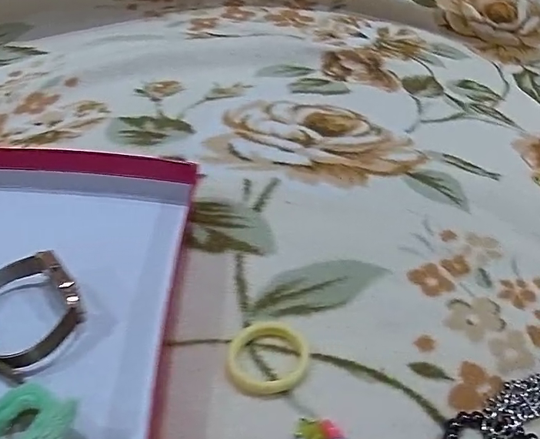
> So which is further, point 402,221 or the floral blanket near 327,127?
floral blanket near 327,127
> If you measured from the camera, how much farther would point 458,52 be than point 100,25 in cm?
9.8
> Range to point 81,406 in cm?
19.2
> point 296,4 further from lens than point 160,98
yes
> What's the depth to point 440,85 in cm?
51.9
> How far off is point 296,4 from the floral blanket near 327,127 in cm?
26.8
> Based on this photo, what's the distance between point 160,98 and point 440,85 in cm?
31.3
